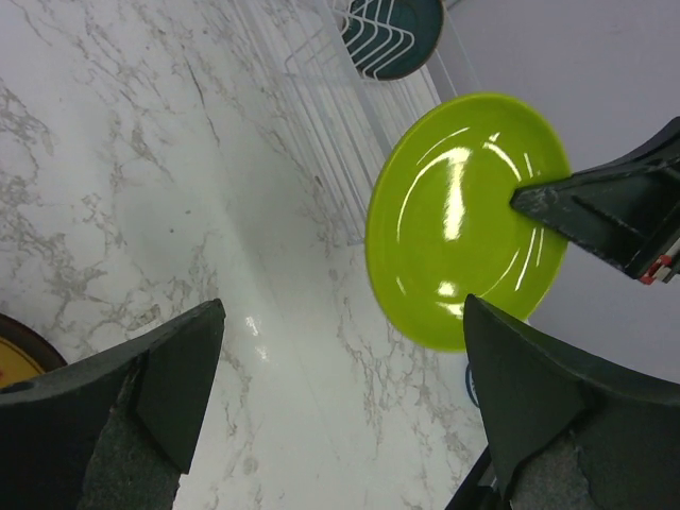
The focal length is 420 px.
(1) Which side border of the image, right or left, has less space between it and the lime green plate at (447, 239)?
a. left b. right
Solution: b. right
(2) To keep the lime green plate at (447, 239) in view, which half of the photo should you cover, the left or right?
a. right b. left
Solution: b. left
